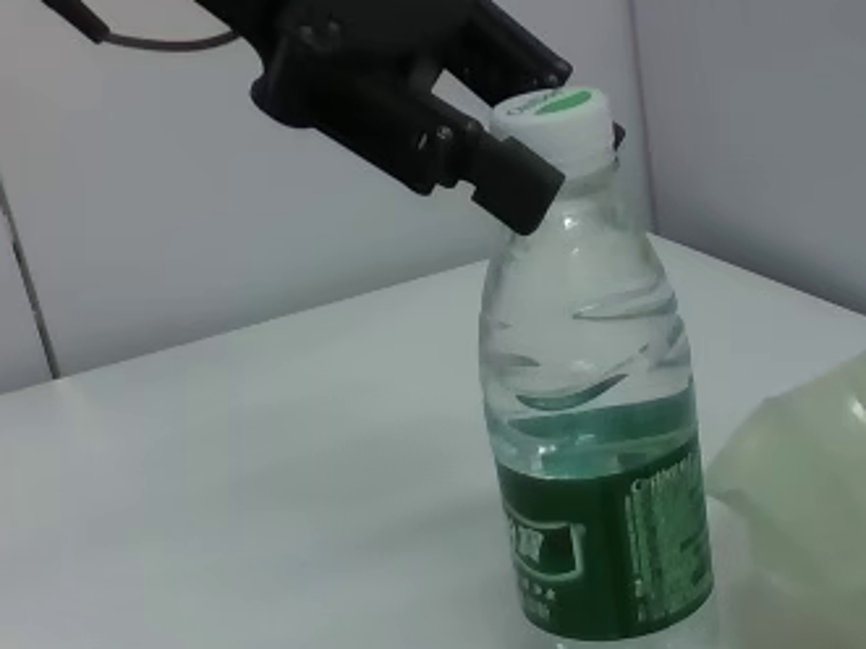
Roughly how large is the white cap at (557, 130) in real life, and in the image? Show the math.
True span ~ 3.1 cm
Endpoints: (493, 130), (613, 130)
Span in pixels = 613 - 493 = 120 px
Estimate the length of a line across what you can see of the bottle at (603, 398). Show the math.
True span ~ 5.7 cm
Endpoints: (488, 412), (690, 388)
Span in pixels = sqrt((690 - 488)**2 + (412 - 388)**2) = 203 px
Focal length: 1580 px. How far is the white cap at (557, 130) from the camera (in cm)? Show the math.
Distance from the camera = focal length * true span / span in pixels = 1580 * 3.1 / 120 = 40.8 cm
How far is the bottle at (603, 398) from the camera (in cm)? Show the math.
Distance from the camera = focal length * true span / span in pixels = 1580 * 5.7 / 203 = 44.4 cm
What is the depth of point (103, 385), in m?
0.818
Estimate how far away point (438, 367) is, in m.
0.773
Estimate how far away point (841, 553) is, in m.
0.517
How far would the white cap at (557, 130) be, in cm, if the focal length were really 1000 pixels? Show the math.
Distance from the camera = focal length * true span / span in pixels = 1000 * 3.1 / 120 = 25.8 cm
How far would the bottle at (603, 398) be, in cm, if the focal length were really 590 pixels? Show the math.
Distance from the camera = focal length * true span / span in pixels = 590 * 5.7 / 203 = 16.6 cm
